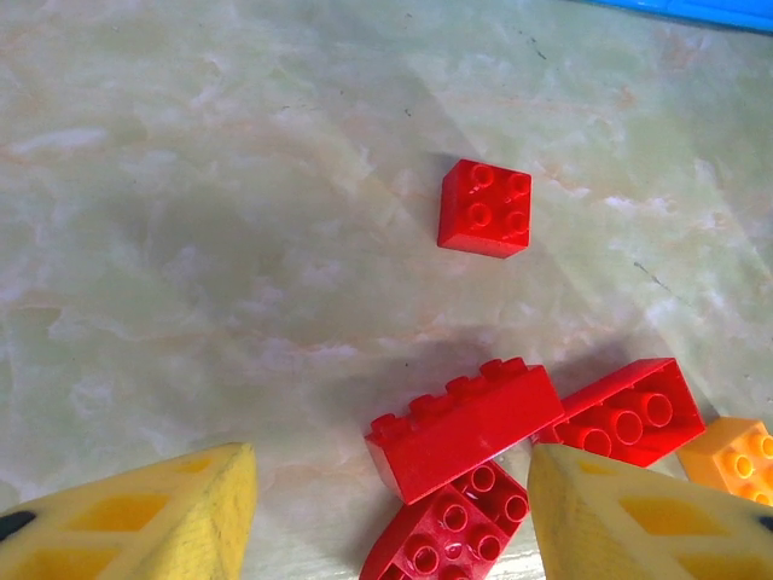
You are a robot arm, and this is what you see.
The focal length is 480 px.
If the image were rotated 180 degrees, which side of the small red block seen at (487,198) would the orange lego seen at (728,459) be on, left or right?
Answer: left
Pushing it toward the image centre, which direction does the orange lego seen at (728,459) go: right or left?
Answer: left
